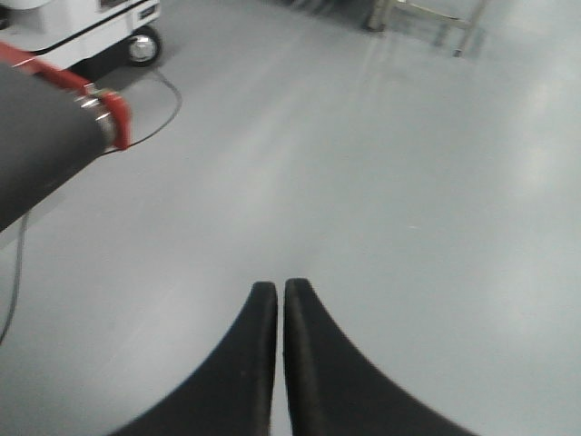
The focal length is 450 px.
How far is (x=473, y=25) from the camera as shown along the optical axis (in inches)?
98.44

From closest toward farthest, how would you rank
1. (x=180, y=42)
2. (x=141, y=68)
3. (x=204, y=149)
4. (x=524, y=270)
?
1. (x=524, y=270)
2. (x=204, y=149)
3. (x=141, y=68)
4. (x=180, y=42)

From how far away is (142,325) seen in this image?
1.22 meters

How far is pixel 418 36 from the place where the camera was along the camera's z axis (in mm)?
2748

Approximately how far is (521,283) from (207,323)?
1051mm

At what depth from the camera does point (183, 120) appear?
186.7 centimetres

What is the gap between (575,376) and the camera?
4.297ft

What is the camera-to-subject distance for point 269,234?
1503mm

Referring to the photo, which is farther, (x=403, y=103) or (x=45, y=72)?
(x=403, y=103)

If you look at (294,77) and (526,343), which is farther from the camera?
(294,77)

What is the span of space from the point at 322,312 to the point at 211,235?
139.5 centimetres

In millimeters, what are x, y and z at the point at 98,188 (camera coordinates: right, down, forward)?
(-623, -35, 1538)

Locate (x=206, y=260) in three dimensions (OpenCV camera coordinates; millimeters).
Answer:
(-231, 192, 1395)

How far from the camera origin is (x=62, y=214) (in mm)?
1439

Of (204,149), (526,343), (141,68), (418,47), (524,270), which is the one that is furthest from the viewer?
(418,47)

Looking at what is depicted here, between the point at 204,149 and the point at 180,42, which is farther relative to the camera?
the point at 180,42

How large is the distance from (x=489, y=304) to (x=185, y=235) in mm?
998

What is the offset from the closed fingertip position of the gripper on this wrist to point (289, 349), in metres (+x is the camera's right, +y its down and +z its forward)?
(0.002, 0.005, -0.016)

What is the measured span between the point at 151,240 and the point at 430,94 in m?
1.61

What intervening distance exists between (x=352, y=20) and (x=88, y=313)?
90.62 inches

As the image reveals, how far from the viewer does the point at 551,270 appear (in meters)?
1.58

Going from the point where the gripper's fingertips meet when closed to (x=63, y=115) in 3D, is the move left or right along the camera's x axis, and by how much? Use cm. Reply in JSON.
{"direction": "left", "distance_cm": 29.8}

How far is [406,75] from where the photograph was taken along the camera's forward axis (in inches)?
93.98

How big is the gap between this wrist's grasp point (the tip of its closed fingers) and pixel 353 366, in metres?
0.04

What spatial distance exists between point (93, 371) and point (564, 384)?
128.8 centimetres

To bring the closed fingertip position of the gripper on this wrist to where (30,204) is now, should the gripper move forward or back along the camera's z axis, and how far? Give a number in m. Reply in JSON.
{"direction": "forward", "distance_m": 0.436}

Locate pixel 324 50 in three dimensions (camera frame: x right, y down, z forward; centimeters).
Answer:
(23.9, -81.0, 245.4)
